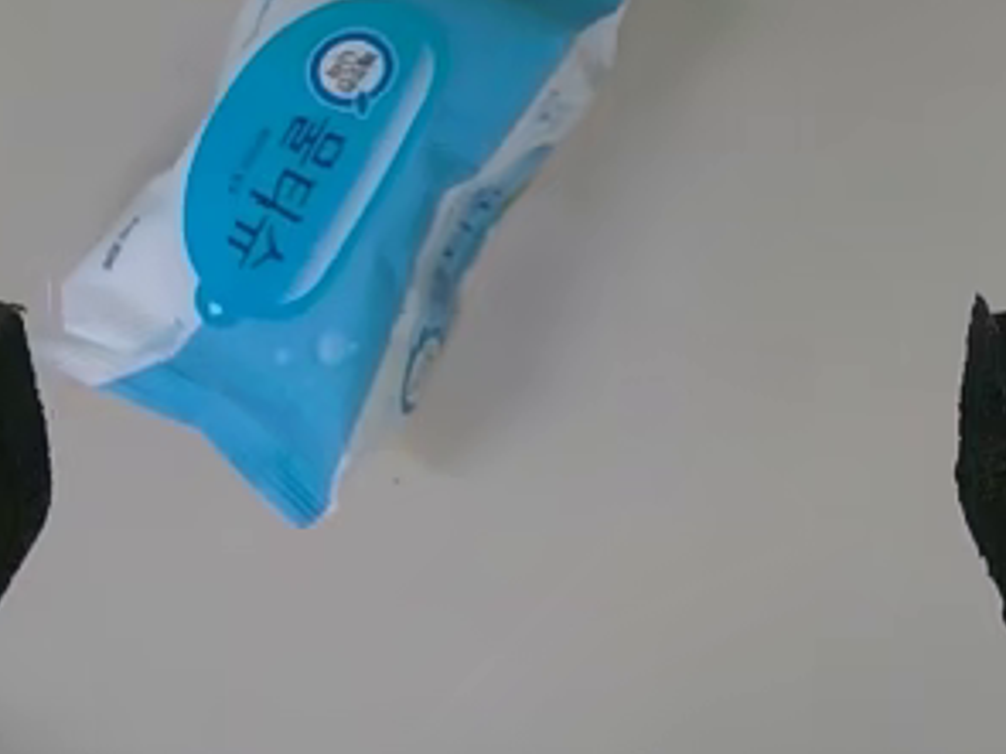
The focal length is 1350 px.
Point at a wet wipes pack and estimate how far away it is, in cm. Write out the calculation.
Location: (267, 298)
Edge pixels: (217, 107), (472, 259)
Size in pixels = √((472 − 217)² + (259 − 107)²) = 297 px
True size ≈ 7.0 cm
Depth = focal length × true size / size in pixels = 1350 × 7.0 / 297 = 31.8 cm
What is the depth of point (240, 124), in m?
0.30
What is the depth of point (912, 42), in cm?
35.0
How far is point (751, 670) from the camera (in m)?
0.33
